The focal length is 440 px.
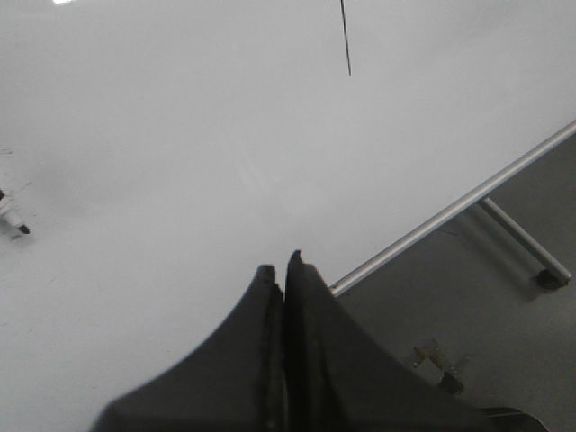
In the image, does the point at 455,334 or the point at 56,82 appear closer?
the point at 56,82

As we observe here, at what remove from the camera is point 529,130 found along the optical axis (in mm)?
548

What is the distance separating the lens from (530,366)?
1120 millimetres

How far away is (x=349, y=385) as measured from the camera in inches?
2.60

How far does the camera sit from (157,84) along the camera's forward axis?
0.334 metres

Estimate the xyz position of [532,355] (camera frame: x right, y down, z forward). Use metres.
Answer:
(0.620, 0.407, 1.133)

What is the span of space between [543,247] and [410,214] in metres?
0.862

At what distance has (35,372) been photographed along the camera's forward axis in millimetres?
364

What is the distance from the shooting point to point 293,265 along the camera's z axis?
0.397ft

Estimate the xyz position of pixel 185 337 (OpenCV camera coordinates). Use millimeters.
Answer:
(-97, 134, 420)

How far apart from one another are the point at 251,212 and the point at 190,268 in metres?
0.074

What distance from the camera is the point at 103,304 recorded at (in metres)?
0.371

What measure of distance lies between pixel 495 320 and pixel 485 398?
201 millimetres

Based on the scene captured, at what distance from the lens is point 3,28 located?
0.281 m

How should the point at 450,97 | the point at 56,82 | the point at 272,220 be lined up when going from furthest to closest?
the point at 450,97 → the point at 272,220 → the point at 56,82

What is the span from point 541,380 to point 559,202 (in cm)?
54.4

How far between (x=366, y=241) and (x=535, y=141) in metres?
0.265

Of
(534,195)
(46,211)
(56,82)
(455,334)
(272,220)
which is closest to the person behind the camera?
(56,82)

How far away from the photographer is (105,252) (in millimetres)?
358

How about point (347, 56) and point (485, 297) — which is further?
point (485, 297)

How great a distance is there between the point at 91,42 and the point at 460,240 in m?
1.207

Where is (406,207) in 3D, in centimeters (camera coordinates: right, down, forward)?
(13.3, 1.3, 49.8)

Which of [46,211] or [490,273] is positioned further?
[490,273]
